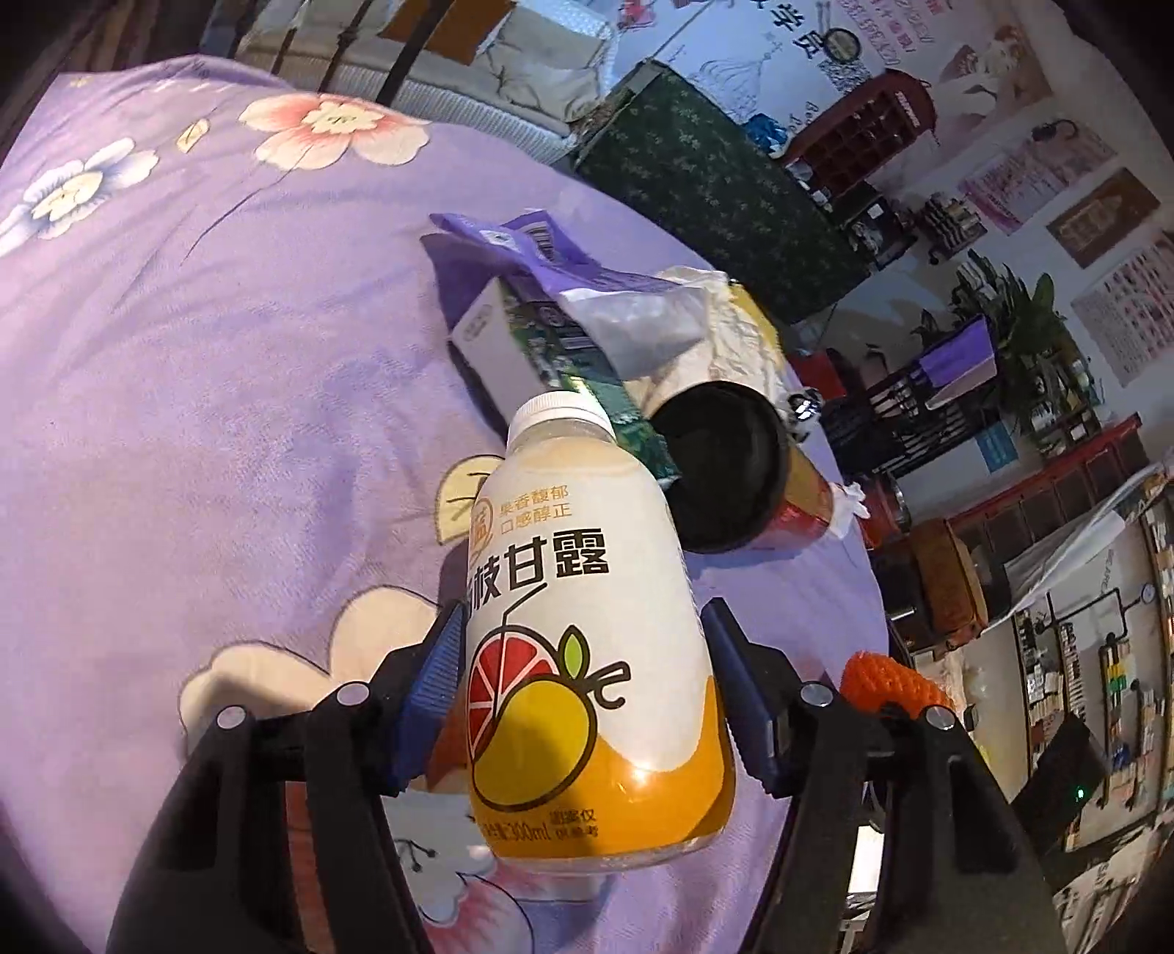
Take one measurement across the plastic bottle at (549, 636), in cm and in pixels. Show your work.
Actual span ≈ 5.2 cm
Endpoints: (466, 653), (695, 609)
Span in pixels = sqrt((695 - 466)^2 + (653 - 609)^2) = 233 px
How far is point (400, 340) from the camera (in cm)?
19.0
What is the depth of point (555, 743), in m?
0.07
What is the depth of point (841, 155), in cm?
184.0
